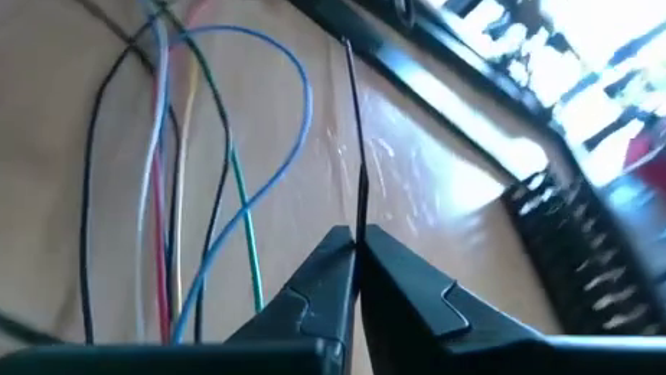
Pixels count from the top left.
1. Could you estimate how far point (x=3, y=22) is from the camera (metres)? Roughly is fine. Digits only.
0.18
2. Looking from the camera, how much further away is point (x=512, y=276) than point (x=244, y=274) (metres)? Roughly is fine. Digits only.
0.15
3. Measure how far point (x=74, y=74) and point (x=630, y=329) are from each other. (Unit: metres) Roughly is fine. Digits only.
0.35
